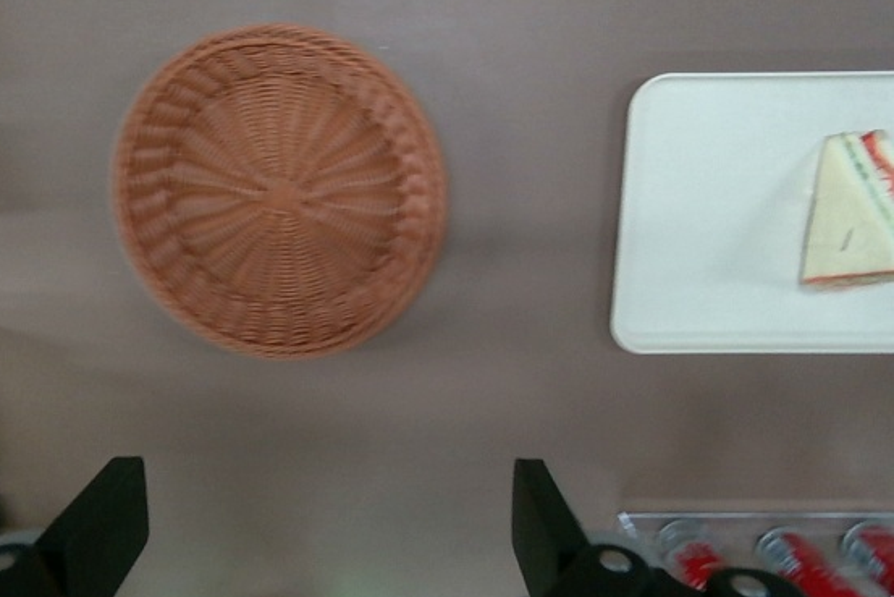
the reddish-brown wicker basket span across	288 mm.
depth of the reddish-brown wicker basket	581 mm.
Distance (the reddish-brown wicker basket at (x=282, y=173), the tray at (x=723, y=146))	407 mm.
distance from camera to the tray at (x=723, y=146)	573 mm.
